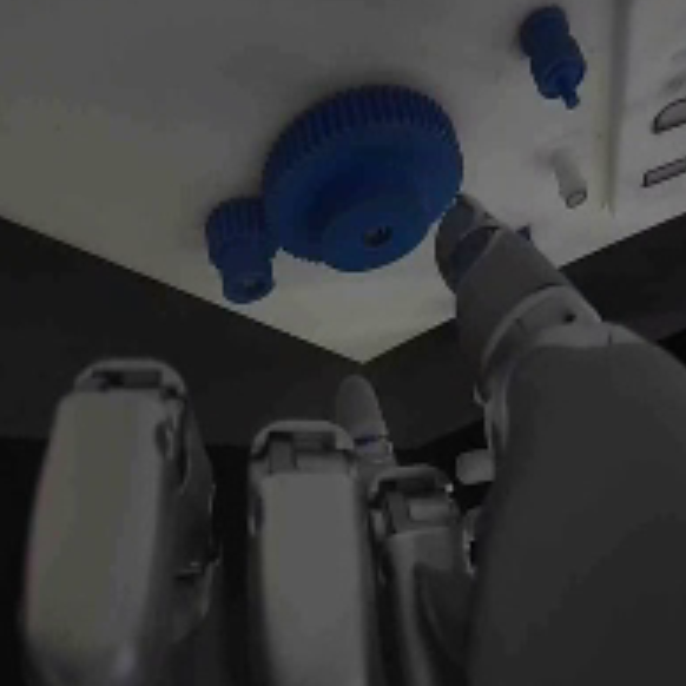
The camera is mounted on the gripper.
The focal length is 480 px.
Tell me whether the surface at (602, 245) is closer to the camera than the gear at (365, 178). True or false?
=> False
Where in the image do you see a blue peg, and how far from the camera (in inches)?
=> (553, 47), 4 inches
